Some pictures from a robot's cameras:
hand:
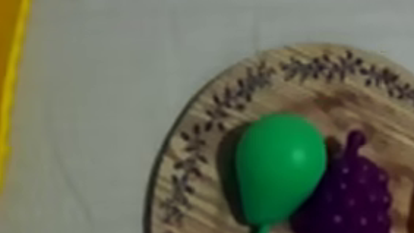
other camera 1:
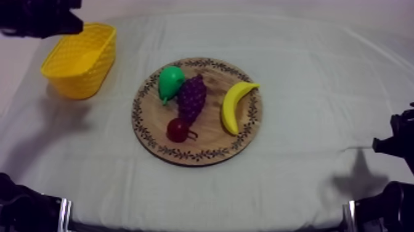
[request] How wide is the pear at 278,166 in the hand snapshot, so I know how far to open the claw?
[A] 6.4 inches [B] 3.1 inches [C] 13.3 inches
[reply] B
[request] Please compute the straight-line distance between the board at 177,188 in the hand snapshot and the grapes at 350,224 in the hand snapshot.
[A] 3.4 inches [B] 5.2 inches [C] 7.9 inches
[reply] B
